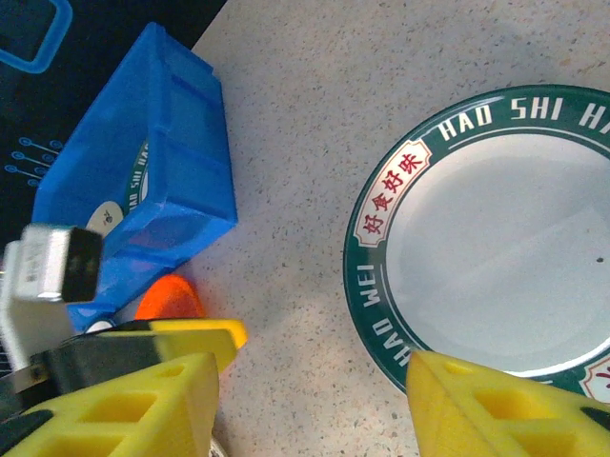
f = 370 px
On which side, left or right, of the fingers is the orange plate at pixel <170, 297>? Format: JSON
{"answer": "left"}
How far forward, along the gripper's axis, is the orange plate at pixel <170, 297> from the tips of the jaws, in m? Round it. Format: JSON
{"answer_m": 0.27}
